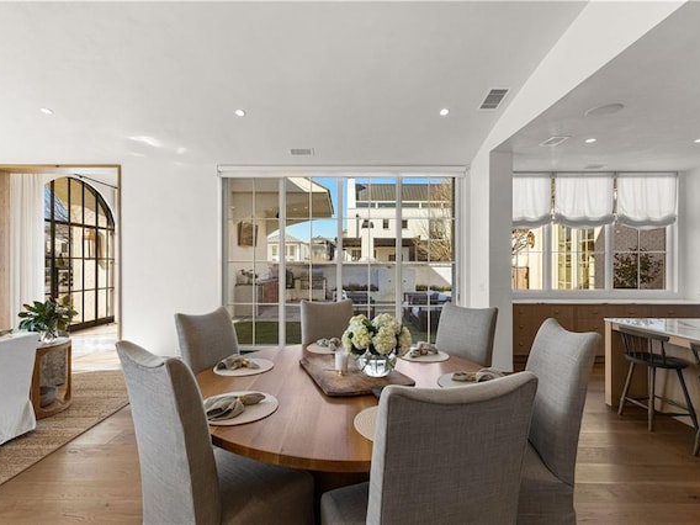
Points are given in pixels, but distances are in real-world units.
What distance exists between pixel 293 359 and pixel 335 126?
2697mm

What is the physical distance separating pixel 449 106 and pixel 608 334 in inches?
102

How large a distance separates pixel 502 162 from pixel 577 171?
72.0 inches

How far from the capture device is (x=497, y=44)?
112 inches

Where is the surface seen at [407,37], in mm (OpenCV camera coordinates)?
(438, -1732, 2797)

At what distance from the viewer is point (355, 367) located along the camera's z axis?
1933 millimetres

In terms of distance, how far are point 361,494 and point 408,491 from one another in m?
0.47

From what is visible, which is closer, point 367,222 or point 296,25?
point 296,25

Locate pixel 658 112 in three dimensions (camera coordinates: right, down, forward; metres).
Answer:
(2.66, -1.29, 3.19)

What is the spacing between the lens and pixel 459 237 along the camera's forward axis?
4866 millimetres

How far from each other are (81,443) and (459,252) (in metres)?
4.35

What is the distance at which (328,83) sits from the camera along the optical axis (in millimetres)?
3300

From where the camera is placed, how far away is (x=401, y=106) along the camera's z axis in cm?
361

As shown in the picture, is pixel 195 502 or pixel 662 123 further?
pixel 662 123

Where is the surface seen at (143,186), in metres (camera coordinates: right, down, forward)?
(-2.67, -0.98, 4.61)

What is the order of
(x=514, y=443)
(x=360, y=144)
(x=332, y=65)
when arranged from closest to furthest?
(x=514, y=443)
(x=332, y=65)
(x=360, y=144)

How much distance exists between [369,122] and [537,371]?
304 cm

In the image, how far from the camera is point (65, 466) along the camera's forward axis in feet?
7.44

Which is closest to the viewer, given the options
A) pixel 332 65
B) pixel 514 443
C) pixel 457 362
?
pixel 514 443

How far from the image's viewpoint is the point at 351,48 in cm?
292

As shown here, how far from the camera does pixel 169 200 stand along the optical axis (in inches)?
182

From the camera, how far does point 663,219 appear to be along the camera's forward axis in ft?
16.9

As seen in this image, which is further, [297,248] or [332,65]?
[297,248]
